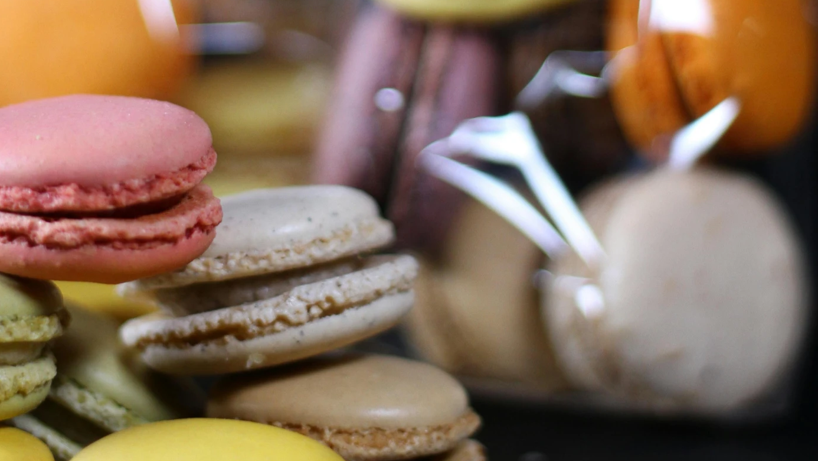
Out of the orange macaron at [69, 11] and the pink macaron at [81, 187], the one further from the camera is the orange macaron.
Measured from the camera, the brown macaron at [375, 432] is thirteen inches away.
